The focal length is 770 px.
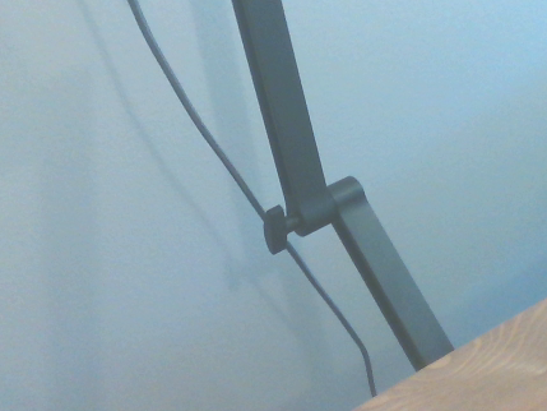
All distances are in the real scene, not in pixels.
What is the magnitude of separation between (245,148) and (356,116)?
0.422 feet

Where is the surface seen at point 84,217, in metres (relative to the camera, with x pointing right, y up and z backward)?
(-0.163, -0.011, -0.670)

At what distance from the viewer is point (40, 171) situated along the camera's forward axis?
2.074 ft

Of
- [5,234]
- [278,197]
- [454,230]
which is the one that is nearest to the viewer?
[5,234]

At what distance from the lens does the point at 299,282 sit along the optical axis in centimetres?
83.9

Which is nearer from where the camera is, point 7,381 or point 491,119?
point 7,381

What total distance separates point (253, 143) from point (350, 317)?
27.0cm

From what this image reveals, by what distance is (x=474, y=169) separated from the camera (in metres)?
0.911

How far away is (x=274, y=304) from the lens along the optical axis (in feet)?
2.734

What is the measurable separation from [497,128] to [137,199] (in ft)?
1.458

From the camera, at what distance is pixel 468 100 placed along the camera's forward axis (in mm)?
854

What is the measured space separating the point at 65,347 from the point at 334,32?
0.386 m

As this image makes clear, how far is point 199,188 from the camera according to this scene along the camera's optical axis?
719mm

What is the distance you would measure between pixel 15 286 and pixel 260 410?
351 millimetres

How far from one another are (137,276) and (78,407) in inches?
5.80

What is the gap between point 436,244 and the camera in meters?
0.935

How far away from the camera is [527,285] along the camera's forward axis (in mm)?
1072

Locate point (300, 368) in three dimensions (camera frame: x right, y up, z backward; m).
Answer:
(0.031, -0.191, -0.899)

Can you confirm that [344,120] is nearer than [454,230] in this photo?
Yes

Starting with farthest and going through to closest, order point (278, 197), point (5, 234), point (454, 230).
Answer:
1. point (454, 230)
2. point (278, 197)
3. point (5, 234)

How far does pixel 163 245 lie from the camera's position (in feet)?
2.380

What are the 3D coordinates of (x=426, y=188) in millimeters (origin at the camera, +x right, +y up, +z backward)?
(175, 20, -883)

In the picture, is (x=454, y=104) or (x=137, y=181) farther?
(x=454, y=104)
